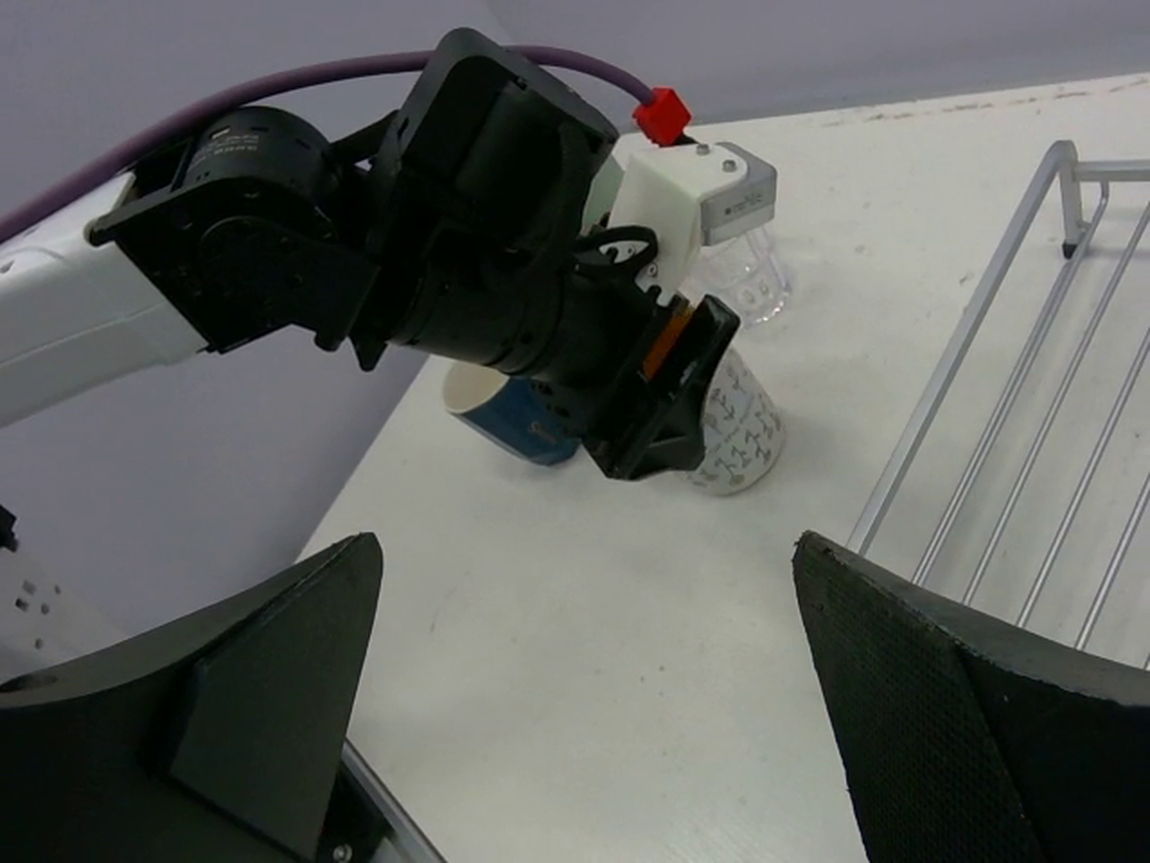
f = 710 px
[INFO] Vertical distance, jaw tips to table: 11.9 in
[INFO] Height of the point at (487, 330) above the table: 10.3 in
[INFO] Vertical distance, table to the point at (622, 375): 7.7 in
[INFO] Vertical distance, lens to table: 16.2 in
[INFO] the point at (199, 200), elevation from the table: 14.4 in
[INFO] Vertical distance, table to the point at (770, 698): 0.0 in
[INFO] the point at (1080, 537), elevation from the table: 0.0 in
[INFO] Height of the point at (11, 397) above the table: 14.3 in
